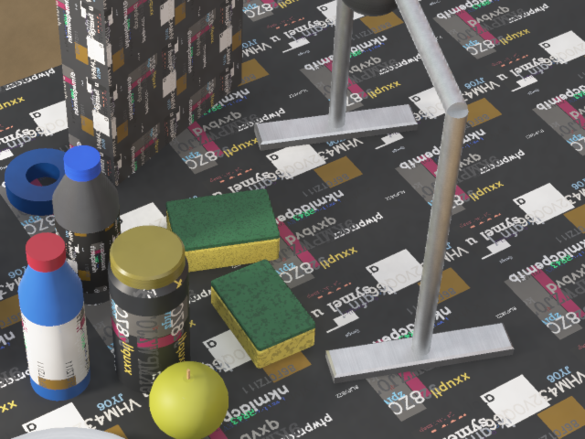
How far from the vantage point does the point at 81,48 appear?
52.54 inches

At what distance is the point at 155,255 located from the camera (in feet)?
3.853

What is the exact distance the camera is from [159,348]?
121.7 centimetres

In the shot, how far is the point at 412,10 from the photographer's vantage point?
1167 mm

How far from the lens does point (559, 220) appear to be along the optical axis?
142.5cm

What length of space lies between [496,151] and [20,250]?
474 mm

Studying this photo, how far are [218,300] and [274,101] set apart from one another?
0.290 m

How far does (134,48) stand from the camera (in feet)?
4.426

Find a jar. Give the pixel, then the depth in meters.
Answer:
(148,305), 1.176 meters

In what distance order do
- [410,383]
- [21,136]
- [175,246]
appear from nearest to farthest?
[175,246] → [410,383] → [21,136]

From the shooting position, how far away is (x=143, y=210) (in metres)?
1.414

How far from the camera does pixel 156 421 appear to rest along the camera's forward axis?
121.0 centimetres

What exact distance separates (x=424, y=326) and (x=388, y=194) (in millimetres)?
214

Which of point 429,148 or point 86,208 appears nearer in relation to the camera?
point 86,208

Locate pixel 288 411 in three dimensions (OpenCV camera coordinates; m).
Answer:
(-0.003, 0.160, 1.258)

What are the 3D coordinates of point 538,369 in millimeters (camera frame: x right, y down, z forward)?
(212, 129, 1299)

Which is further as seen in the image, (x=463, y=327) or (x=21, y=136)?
(x=21, y=136)

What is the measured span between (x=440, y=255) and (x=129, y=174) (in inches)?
14.71
